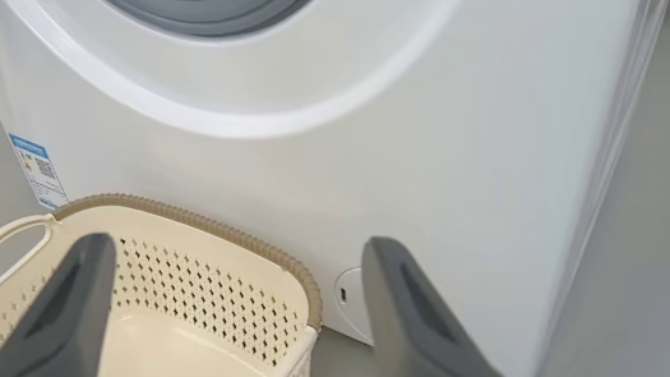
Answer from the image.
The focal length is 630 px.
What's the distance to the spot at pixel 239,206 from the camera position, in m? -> Maybe 0.523 meters.
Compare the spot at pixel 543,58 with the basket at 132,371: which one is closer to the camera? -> Should be the spot at pixel 543,58.
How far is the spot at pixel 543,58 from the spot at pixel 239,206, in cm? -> Looks like 27.8 centimeters.
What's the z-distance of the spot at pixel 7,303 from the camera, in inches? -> Looks like 20.0 inches.
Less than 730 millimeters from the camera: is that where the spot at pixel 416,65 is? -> Yes
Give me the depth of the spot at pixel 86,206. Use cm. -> Depth: 54.8 centimeters.
